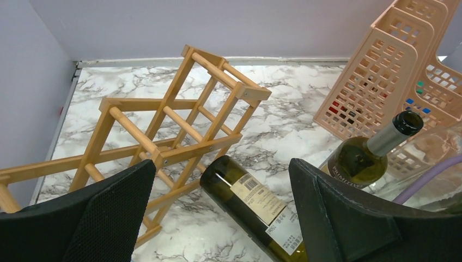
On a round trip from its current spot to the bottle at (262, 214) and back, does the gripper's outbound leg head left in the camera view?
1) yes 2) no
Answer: 2
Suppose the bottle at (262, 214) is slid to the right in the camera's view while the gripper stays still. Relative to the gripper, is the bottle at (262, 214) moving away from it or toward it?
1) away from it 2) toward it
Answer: 1
